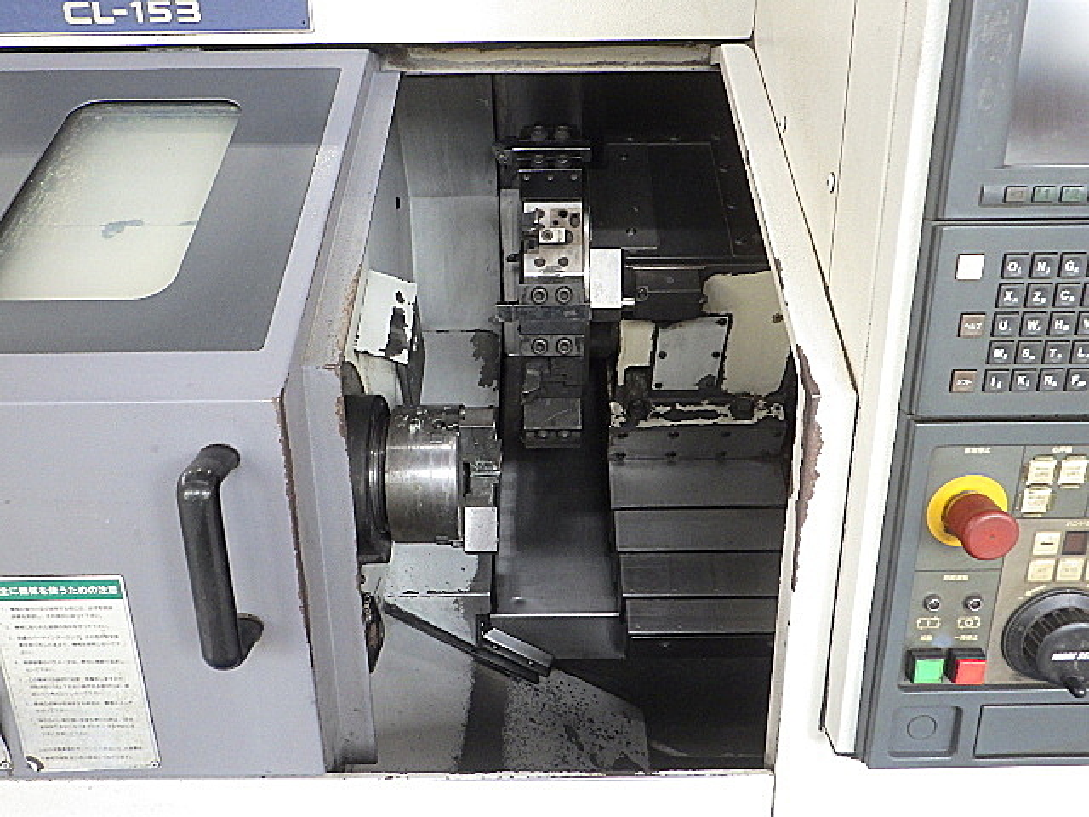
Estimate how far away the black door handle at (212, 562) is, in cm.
67.9
